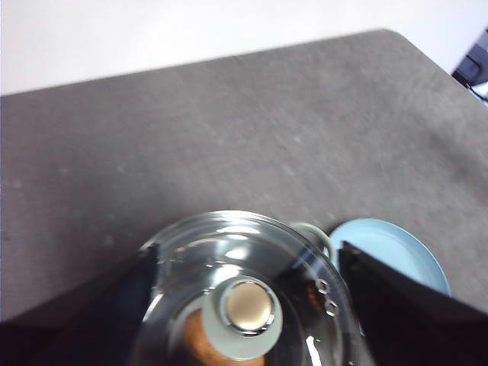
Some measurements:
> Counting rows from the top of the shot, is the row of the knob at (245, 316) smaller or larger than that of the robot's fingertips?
larger
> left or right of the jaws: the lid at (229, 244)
left
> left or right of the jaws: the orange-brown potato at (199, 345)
left
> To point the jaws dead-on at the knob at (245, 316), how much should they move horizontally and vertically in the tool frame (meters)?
0.003 m left and 0.128 m down
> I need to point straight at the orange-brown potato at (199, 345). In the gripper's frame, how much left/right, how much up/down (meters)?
0.050 m left and 0.202 m down
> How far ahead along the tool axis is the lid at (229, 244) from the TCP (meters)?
0.239 m
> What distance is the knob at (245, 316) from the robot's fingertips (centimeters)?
16.9 cm
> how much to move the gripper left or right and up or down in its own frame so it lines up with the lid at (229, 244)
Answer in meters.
0.023 m left and 0.137 m down
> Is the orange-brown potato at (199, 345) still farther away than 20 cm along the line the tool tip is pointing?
no
